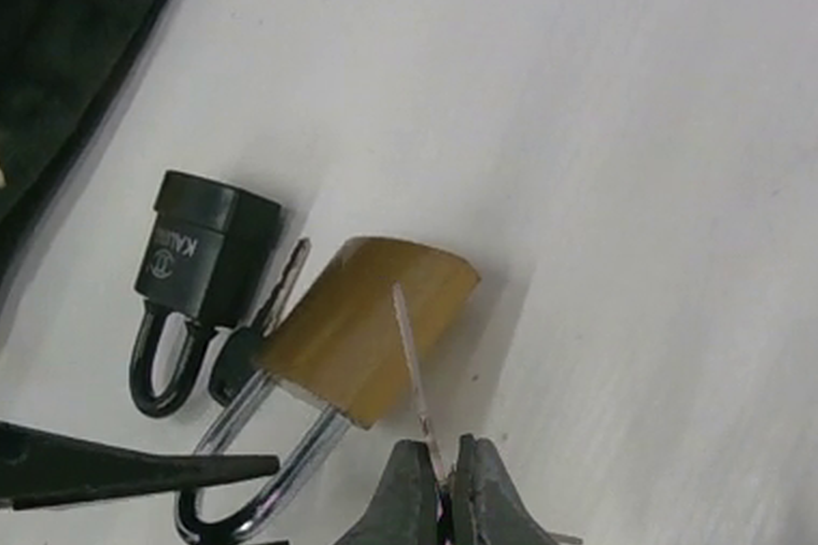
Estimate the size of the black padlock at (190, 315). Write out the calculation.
Real size ≈ 8.4 cm
Opposite edges: (161, 417), (227, 187)
Apparent size = √((227 − 161)² + (417 − 187)²) = 239 px
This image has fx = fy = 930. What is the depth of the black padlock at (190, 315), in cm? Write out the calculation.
Distance = focal length × real size / apparent size = 930 × 8.4 / 239 = 32.7 cm
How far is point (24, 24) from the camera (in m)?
0.42
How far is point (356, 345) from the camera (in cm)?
25.1
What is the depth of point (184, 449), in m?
0.33
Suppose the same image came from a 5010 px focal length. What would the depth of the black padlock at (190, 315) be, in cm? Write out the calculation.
Distance = focal length × real size / apparent size = 5010 × 8.4 / 239 = 176.1 cm
